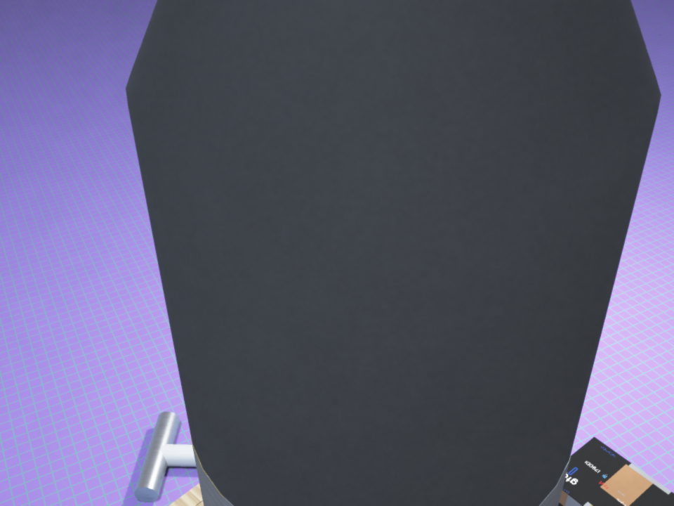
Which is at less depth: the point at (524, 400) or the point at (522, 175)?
the point at (522, 175)
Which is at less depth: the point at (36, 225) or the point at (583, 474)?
the point at (583, 474)
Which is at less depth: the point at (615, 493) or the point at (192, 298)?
the point at (192, 298)
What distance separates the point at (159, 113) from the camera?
10.3cm
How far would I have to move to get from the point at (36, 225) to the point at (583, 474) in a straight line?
97.8cm
